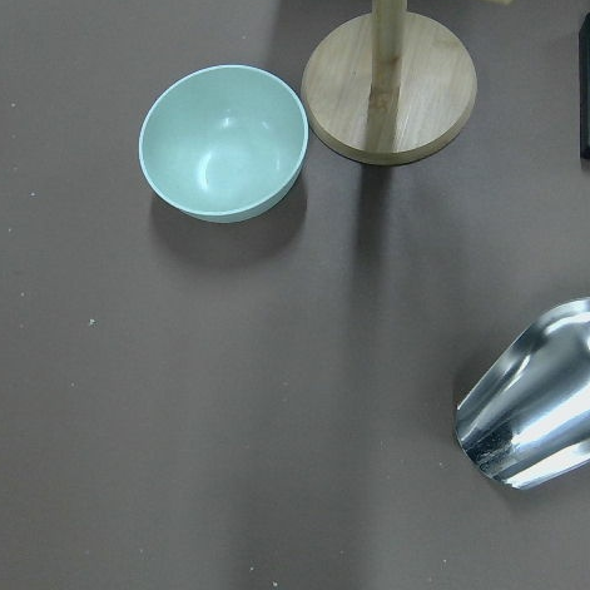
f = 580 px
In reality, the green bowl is 132 millimetres wide.
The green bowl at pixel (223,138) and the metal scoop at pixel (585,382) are 343 millimetres apart.
